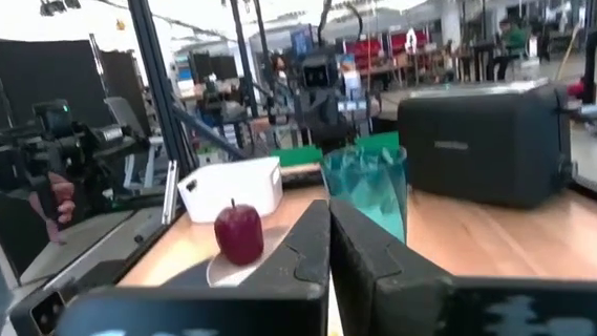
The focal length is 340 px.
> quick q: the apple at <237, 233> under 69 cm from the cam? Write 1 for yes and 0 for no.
1
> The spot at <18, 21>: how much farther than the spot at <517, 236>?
269.6 cm.
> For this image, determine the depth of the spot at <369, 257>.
6.8 cm.
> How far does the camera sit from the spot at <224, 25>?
475.7 cm.
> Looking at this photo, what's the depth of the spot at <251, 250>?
48.3 cm.
